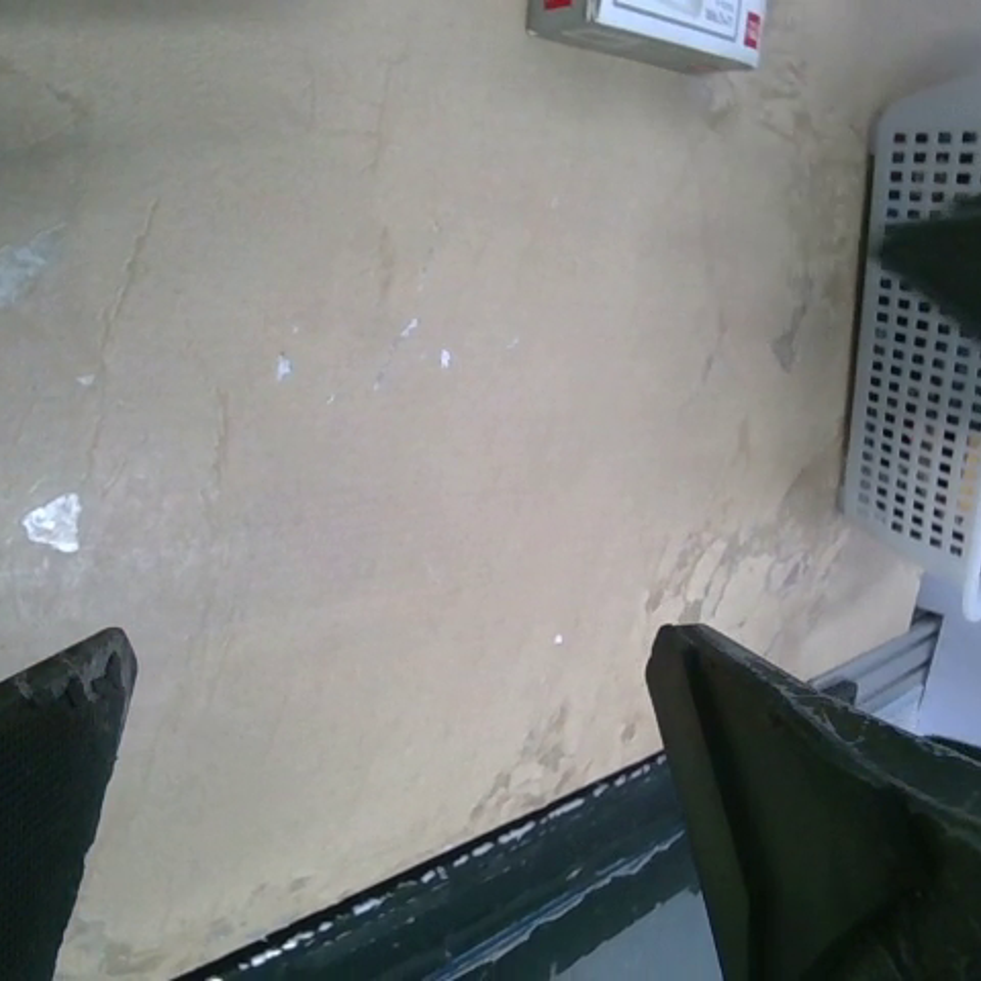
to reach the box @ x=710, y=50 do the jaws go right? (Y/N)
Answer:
Y
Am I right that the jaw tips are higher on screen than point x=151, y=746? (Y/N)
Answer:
Y
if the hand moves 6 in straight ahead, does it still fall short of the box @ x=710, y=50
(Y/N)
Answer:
Y
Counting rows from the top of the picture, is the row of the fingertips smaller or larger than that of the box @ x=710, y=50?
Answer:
larger
